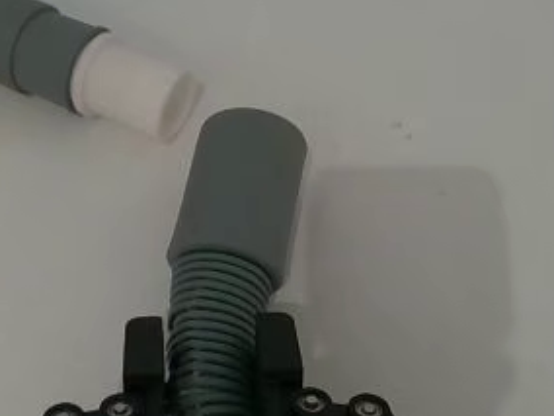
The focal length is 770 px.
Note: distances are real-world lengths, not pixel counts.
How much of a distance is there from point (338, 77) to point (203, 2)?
47mm

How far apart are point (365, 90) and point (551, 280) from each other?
65 millimetres

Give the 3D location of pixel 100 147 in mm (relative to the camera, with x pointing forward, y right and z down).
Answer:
(197, -46, -16)

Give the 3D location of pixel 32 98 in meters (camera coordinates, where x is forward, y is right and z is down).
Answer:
(0.208, -0.068, -0.030)

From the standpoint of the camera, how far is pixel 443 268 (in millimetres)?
176

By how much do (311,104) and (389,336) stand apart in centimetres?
6.5

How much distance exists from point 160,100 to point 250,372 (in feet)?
0.24

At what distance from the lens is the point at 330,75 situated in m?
0.20

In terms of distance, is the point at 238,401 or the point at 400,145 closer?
the point at 238,401

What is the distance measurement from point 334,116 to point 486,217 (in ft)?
0.15

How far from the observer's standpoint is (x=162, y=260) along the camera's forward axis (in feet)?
0.59

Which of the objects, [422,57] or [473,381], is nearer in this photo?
[473,381]

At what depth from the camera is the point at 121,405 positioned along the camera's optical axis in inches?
5.77

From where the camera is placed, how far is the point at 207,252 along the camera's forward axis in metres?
0.17

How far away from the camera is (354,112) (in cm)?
19.8

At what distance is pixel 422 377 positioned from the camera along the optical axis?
0.16 metres

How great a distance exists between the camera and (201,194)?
0.18 metres

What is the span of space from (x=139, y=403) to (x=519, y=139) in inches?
4.30

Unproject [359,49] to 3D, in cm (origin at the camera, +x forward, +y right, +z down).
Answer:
(20.8, 2.1, -4.1)

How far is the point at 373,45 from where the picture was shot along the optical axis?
0.684ft
